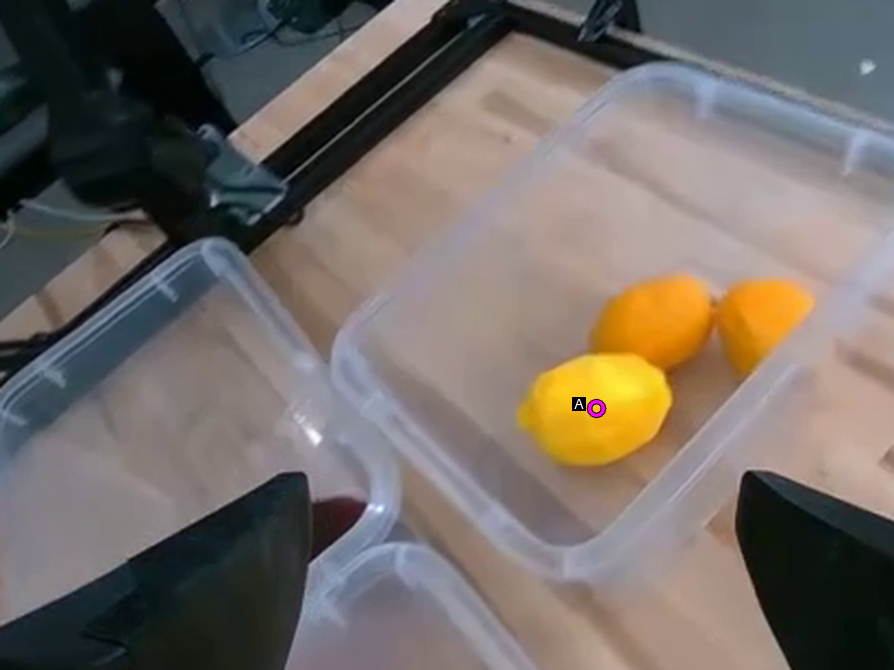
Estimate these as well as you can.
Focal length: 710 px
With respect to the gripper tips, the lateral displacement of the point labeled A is 2.3 inches to the right.
